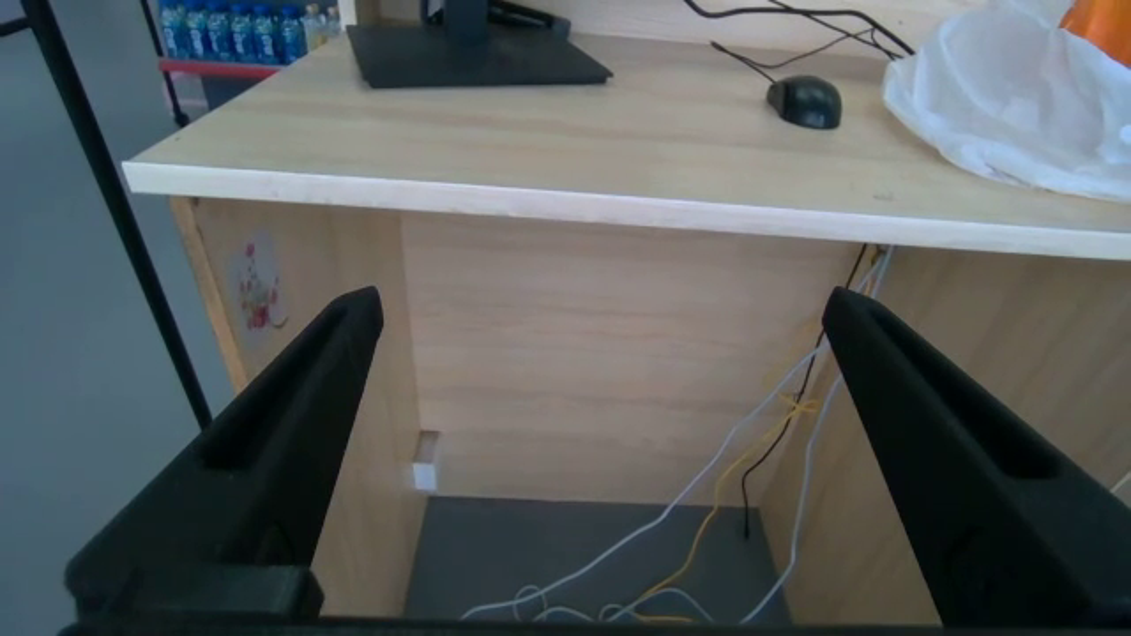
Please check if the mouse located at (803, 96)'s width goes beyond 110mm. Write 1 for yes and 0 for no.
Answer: 0
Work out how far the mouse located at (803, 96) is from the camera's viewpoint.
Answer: The mouse located at (803, 96) sits about 48.6cm away.
